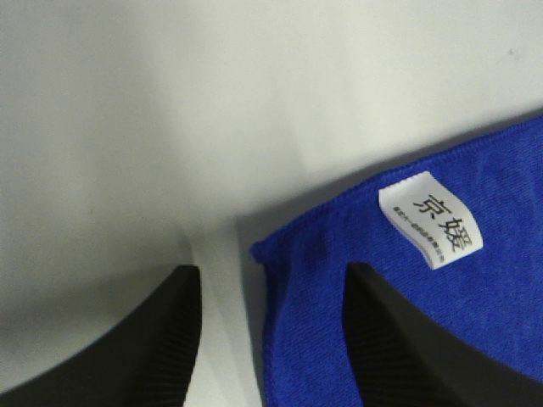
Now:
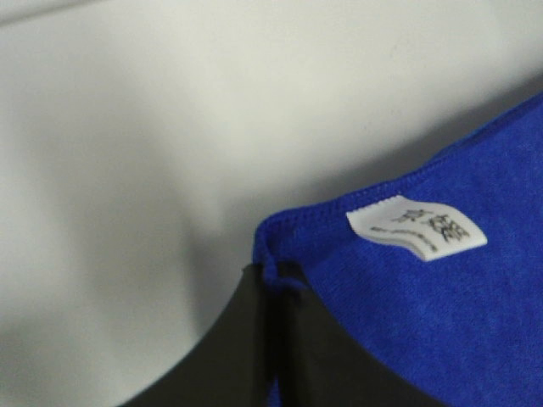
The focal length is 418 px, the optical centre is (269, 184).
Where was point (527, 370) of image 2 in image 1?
out of view
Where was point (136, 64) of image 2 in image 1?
out of view
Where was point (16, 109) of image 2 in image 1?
out of view
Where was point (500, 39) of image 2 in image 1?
out of view
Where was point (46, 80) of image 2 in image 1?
out of view
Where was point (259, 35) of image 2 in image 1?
out of view
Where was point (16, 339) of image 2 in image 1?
[36, 130]
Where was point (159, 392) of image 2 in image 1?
on the gripper
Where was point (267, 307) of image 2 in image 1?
on the gripper
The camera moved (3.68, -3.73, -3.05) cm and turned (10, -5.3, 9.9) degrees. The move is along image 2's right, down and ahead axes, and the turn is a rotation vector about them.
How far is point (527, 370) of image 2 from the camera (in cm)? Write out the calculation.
In image 1: out of view, so can't triangulate
Depth by eye ≈ 18.5 cm
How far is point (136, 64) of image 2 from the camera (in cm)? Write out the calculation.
In image 1: out of view, so can't triangulate
Depth by eye ≈ 16.8 cm
